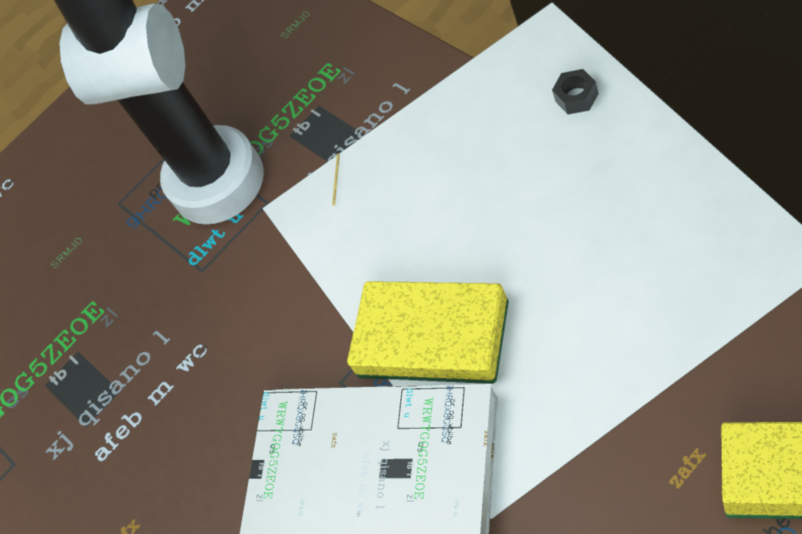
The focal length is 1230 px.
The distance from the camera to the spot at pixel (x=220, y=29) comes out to 120 cm.
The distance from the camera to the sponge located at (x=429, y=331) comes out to 93 cm.
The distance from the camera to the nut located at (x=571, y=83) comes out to 103 cm.
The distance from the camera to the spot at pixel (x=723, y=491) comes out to 80 cm.
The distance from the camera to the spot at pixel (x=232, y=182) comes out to 105 cm.
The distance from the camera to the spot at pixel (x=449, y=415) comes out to 89 cm.
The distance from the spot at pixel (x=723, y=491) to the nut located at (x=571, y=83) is 39 cm.
